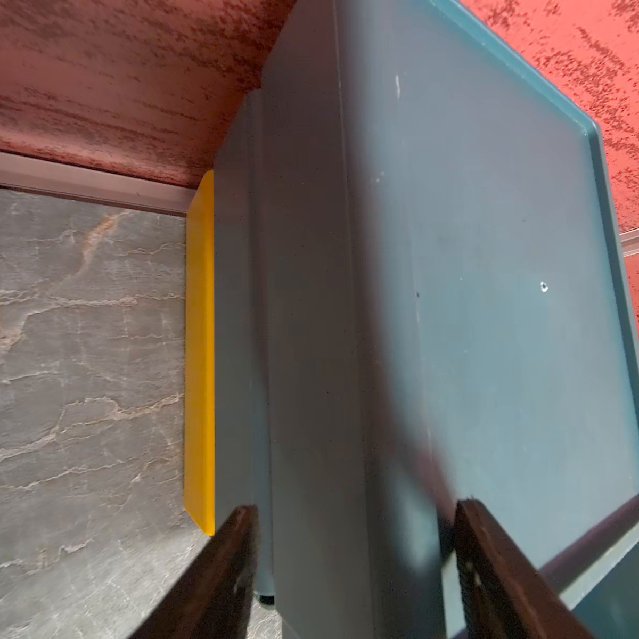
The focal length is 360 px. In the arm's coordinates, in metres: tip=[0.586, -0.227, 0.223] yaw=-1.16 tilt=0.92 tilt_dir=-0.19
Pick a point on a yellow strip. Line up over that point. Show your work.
Yellow strip: pixel (199, 418)
Going straight down, the gripper lands at: (357, 520)
Offset right in the picture ≈ -0.006 m
Offset up in the picture ≈ 0.024 m
Picture right, in the arm's axes = (cos(yaw), sin(yaw)) = (cos(-1.16), sin(-1.16)) = (0.399, -0.917)
Picture up, in the arm's axes = (-sin(yaw), cos(yaw)) = (0.917, 0.399)
Move = offset right · picture right + offset up · picture up = -0.006 · (0.399, -0.917) + 0.024 · (0.917, 0.399) = (0.020, 0.015) m
New position = tip + move = (0.586, -0.227) + (0.020, 0.015) = (0.606, -0.212) m
Length of the move = √(0.020² + 0.015²) = 0.025 m
Already lined up (within 0.02 m)? 0.025 ≥ 0.02, so no
